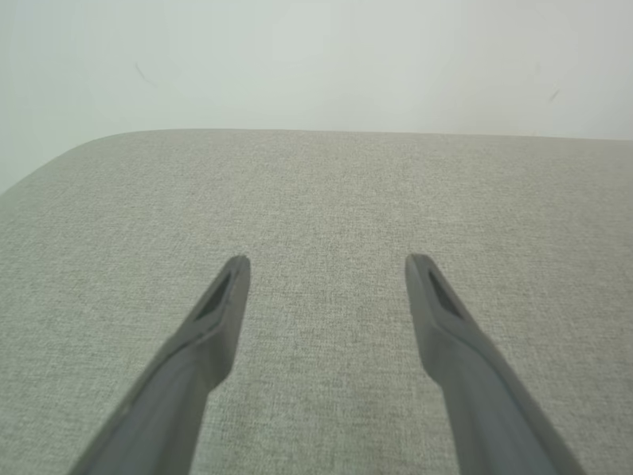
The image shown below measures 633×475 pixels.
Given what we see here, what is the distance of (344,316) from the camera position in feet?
0.638

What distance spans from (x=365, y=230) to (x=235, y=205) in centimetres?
9.8

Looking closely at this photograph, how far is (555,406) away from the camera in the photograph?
153mm

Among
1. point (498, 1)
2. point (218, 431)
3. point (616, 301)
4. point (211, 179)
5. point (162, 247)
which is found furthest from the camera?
point (498, 1)

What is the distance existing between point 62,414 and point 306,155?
0.265 meters

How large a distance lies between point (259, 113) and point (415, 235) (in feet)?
1.433

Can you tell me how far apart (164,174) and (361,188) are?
0.170 meters

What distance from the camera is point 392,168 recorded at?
328mm

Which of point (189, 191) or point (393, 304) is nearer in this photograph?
point (393, 304)

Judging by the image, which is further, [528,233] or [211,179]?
[211,179]

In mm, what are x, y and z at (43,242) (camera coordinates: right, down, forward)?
(-187, 4, 263)

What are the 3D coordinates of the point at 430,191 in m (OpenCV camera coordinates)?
(0.087, -0.034, 0.290)

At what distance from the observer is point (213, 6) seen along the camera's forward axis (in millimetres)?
531

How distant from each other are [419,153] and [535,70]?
0.321 m

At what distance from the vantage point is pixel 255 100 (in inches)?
23.54

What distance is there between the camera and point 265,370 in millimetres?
173

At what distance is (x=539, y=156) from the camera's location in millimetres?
346

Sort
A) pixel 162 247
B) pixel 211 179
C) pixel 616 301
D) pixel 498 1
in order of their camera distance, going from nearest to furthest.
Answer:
1. pixel 616 301
2. pixel 162 247
3. pixel 211 179
4. pixel 498 1

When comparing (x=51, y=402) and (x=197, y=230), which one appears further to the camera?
(x=197, y=230)

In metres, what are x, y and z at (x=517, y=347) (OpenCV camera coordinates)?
(0.096, 0.052, 0.176)

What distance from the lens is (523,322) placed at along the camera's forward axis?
0.613 feet

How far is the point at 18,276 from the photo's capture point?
23.6 centimetres

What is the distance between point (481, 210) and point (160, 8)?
51.6 centimetres
